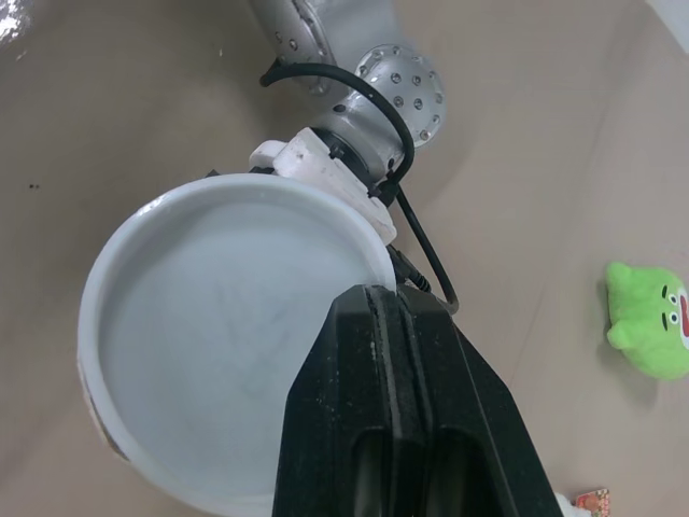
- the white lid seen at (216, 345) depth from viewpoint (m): 0.104
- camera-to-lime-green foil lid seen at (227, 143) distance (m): No lime-green foil lid in this image
